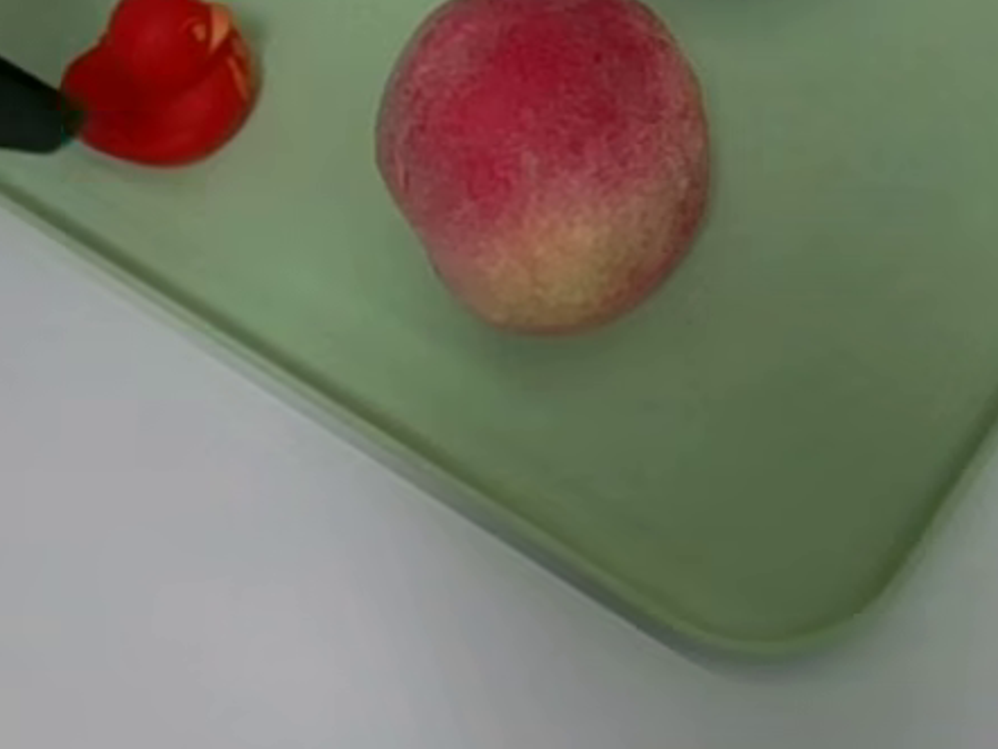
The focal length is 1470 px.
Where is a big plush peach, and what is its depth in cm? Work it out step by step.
Location: (545, 141)
Opposite edges: (413, 228), (690, 67)
Apparent size = sqrt((690 - 413)^2 + (228 - 67)^2) = 320 px
True size ≈ 6.6 cm
Depth = focal length * true size / apparent size = 1470 * 6.6 / 320 = 30.3 cm
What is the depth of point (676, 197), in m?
0.309
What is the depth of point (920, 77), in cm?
33.6
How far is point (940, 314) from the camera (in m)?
0.324
